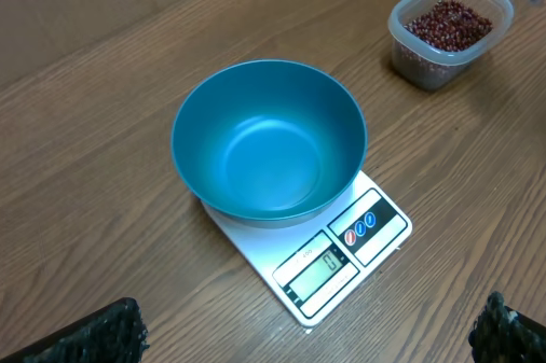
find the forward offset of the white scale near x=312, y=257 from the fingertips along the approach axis 206 millimeters
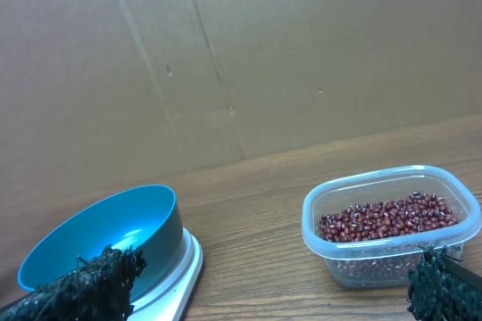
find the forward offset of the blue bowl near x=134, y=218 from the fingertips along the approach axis 259 millimeters
